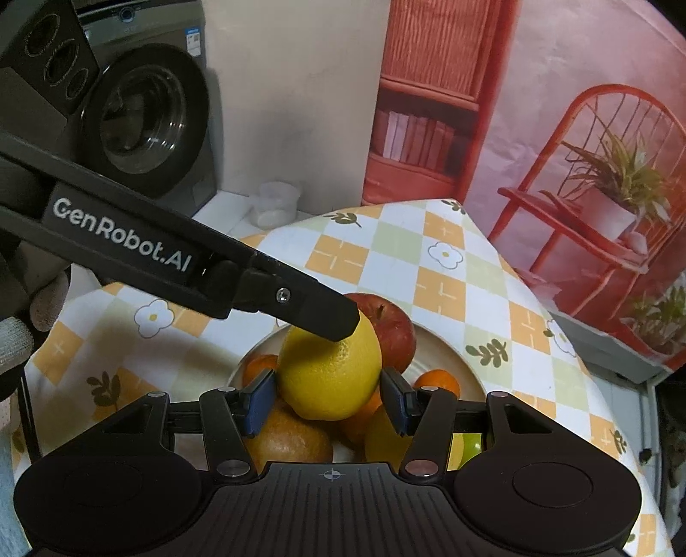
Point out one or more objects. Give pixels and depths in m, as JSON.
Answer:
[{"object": "plastic cup", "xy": [277, 206], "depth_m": 1.044}, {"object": "yellow lemon", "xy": [330, 376], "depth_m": 0.124}, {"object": "red apple", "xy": [394, 330], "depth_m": 0.204}, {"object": "green fruit", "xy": [468, 445], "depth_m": 0.153}, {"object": "washing machine", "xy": [142, 116], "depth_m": 0.806}]

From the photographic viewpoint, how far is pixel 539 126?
41.6 cm

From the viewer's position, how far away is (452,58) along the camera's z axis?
39.2 centimetres

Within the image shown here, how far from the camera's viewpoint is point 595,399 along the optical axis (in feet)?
0.793

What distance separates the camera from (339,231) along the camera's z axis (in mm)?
349

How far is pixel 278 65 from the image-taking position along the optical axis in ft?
2.501

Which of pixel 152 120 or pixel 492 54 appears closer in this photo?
pixel 492 54

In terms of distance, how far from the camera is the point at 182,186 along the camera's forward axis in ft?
3.210

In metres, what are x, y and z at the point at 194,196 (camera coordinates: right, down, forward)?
(-0.504, -0.385, 1.080)

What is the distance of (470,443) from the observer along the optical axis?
0.153 metres

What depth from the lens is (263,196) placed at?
110.3 centimetres

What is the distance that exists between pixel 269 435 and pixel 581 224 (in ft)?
2.311

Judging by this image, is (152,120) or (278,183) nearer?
(152,120)

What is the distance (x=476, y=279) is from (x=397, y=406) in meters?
0.270

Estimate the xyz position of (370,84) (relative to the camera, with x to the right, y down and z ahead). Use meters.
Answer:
(0.114, -0.590, 0.726)

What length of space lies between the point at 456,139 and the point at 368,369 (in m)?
0.542

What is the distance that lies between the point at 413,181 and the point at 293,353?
57.1cm

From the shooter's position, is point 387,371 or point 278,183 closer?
point 387,371
